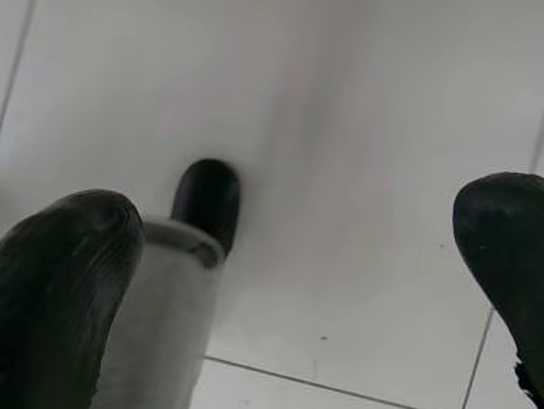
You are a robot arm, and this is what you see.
What's the depth to the spot at <469, 210> in centimeters? A rough figure will do. Leave out the unit.
Answer:
10
Give me the depth of the spot at <85, 382>. [centimeters] A rough figure will do. Leave out the unit.
Answer:
8
I'm wondering how far the spot at <85, 382> is from the spot at <239, 102>. [centimeters] A rough figure will do. Leave out the unit.
Answer:
55
The spot at <400, 386> closer than 50 cm to the lens?
Answer:
no
camera to the spot at <289, 234> distance pls
[centimeters] A rough figure will do. Leave out the unit.
Answer:
64
Check whether the spot at <289, 235> lies at a greater depth than the spot at <69, 234>.
Answer:
yes
Tell me the distance from the camera to the spot at <239, 102>. [centimeters] A rough figure will do. Leave out the unit.
Answer:
61
